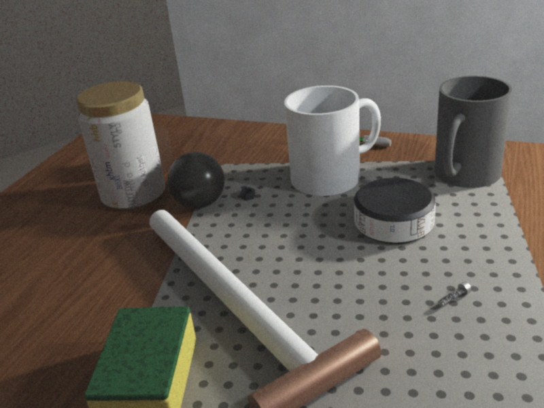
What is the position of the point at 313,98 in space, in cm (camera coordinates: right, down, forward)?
(5.1, -12.9, 74.4)

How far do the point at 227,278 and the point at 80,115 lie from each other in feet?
0.897

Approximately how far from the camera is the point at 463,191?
703 millimetres

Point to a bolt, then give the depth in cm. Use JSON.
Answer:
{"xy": [461, 290], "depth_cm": 54.8}

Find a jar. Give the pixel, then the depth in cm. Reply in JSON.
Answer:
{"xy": [121, 144], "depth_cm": 68.5}

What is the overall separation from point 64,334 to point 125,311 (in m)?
0.082

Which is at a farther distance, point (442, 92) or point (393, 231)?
point (442, 92)

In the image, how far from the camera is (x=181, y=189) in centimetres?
68.5

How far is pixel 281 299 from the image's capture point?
572 millimetres

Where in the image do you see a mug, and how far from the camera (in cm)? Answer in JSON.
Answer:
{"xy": [472, 130], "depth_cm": 67.0}

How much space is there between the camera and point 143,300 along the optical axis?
589 millimetres

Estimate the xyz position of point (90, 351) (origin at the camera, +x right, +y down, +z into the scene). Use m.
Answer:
(-0.160, 0.131, 0.536)

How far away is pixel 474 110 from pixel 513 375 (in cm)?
30.1

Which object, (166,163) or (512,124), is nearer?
(166,163)

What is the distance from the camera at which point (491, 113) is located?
2.160 ft

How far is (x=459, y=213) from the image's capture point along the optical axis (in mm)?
666

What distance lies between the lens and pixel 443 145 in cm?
70.5

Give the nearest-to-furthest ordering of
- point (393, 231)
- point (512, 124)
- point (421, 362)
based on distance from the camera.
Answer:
1. point (421, 362)
2. point (393, 231)
3. point (512, 124)

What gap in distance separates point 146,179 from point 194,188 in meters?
0.074

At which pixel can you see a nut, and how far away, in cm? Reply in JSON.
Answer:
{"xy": [247, 194], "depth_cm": 72.5}

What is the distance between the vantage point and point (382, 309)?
1.799 feet
